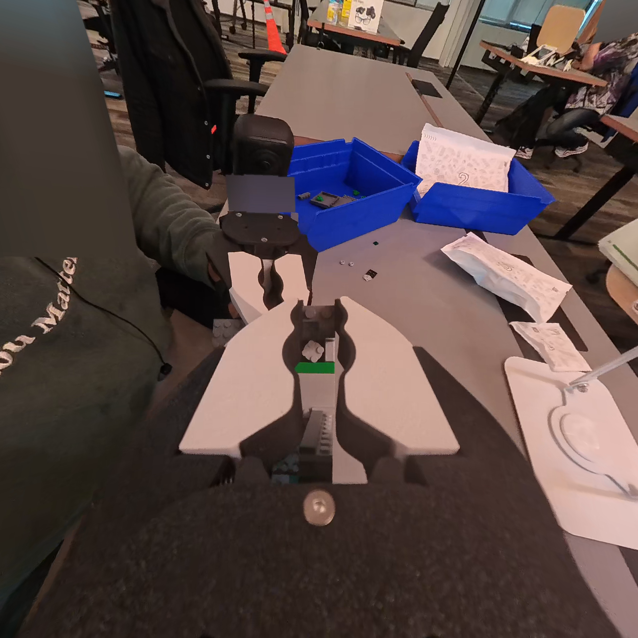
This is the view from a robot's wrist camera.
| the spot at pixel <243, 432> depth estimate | 6.6 cm |
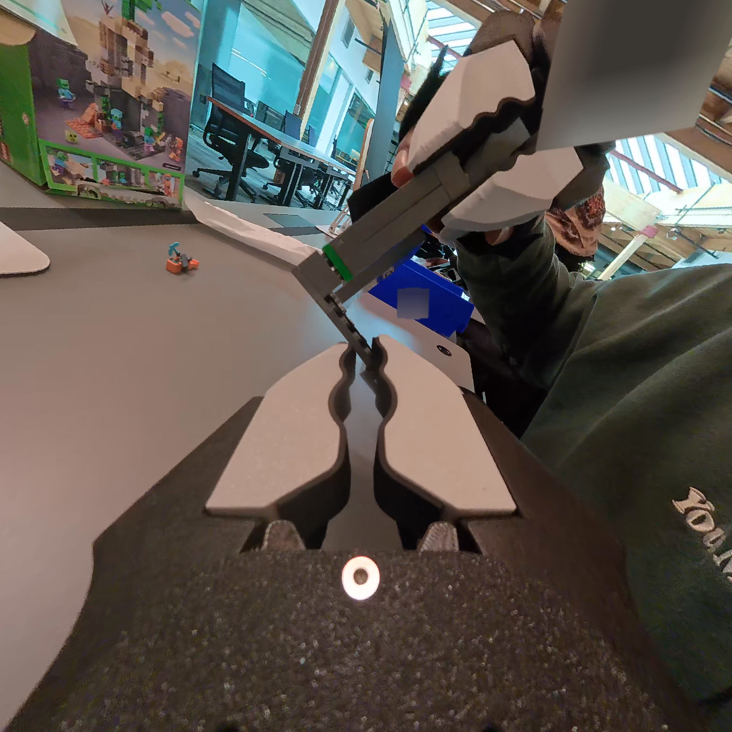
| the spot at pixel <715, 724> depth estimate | 12.1 cm |
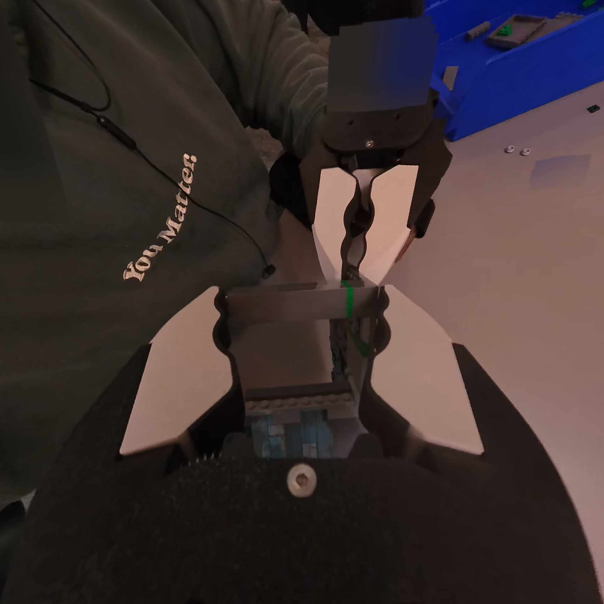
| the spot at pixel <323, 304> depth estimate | 12.6 cm |
